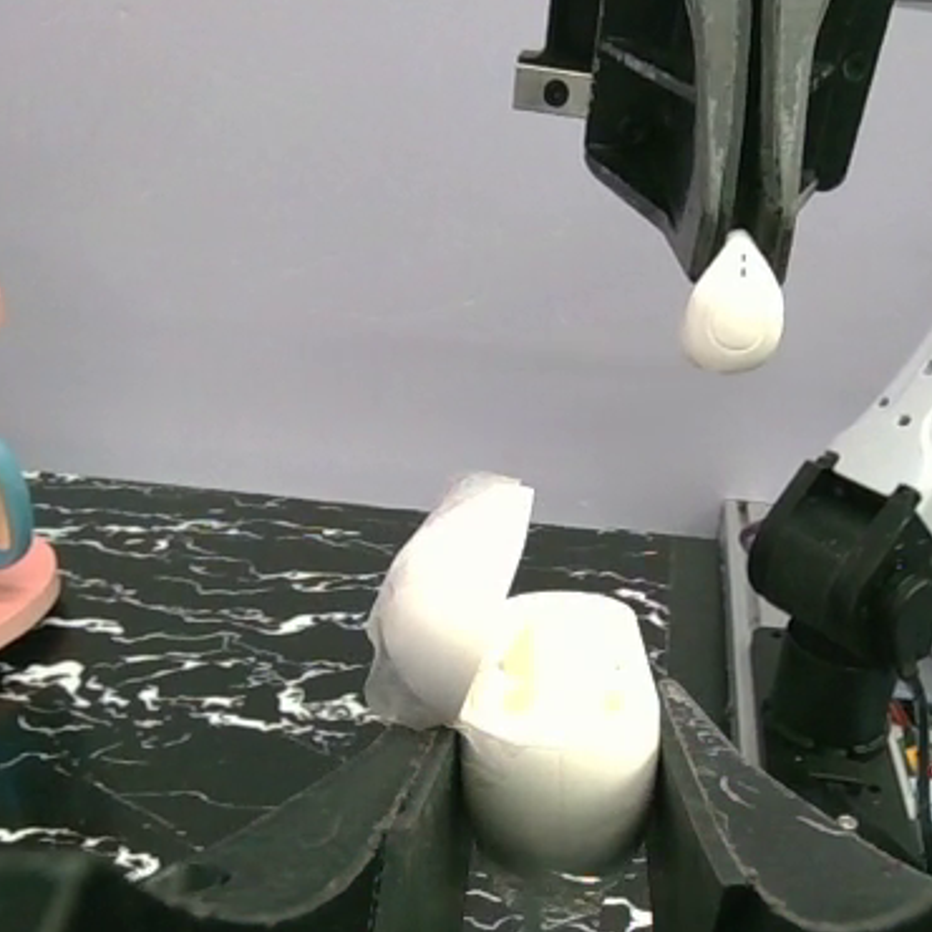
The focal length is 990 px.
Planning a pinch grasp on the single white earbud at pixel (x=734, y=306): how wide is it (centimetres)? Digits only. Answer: 1.5
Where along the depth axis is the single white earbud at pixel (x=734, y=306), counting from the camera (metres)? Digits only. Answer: 0.155
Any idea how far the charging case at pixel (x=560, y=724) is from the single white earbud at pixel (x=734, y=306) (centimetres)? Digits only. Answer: 8.0
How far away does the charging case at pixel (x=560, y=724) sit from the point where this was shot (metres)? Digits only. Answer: 0.109
